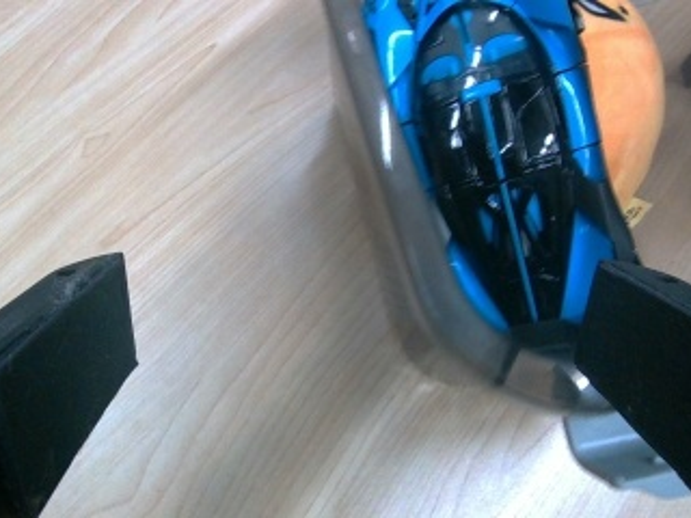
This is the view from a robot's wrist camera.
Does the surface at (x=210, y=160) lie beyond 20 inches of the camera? No.
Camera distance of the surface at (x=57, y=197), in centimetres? 25.8 centimetres.
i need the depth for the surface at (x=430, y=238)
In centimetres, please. 15.0 centimetres.
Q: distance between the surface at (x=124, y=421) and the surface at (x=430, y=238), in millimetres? 169 millimetres.
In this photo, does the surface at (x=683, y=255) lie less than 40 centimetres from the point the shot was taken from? Yes.
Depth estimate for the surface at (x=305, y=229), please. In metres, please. 0.256 metres.
